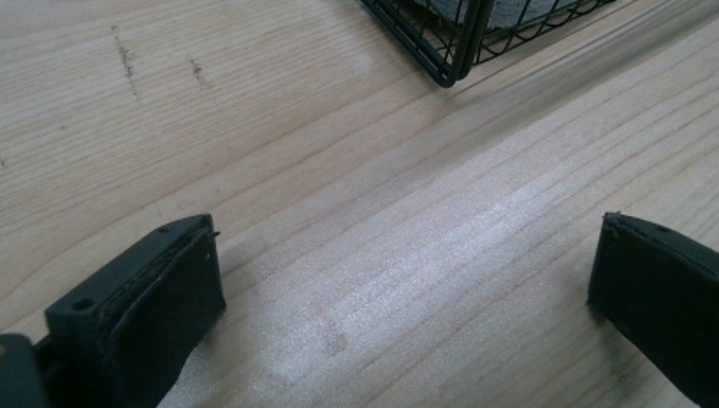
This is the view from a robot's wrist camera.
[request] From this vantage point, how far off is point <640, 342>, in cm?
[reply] 7.4 centimetres or so.
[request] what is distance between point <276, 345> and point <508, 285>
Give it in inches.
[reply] Somewhere around 2.4 inches.
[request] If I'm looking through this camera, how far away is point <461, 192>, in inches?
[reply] It's roughly 4.4 inches from the lens.
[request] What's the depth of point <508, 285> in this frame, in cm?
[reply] It's roughly 9.9 centimetres from the lens.
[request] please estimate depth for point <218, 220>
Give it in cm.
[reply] Close to 10.9 centimetres.
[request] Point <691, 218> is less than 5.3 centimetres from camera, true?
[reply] no
